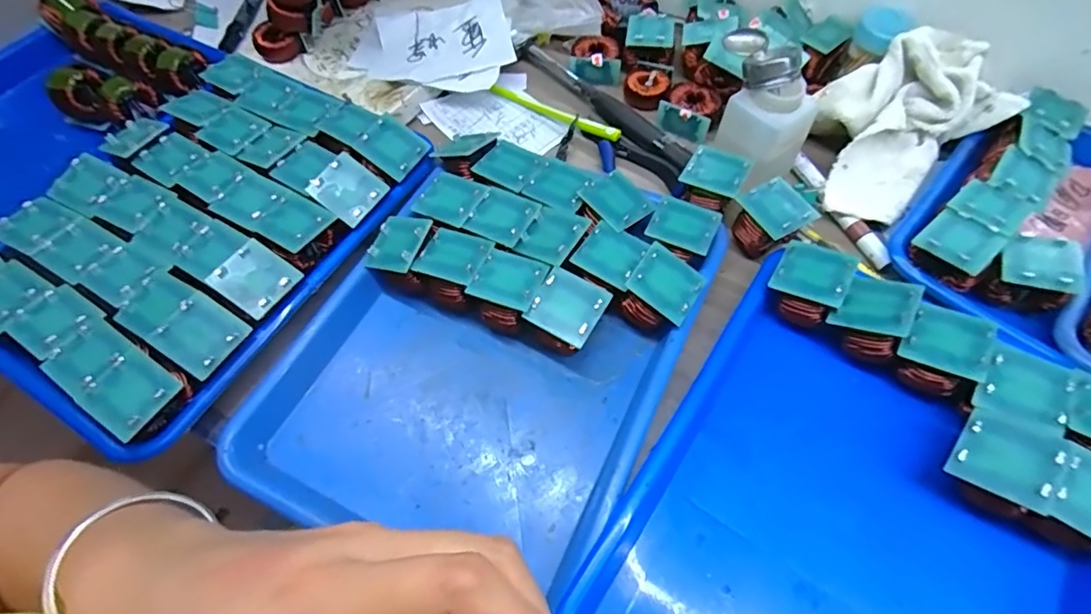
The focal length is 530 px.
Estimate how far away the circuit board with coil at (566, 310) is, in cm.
37.7
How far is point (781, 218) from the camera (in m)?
0.39
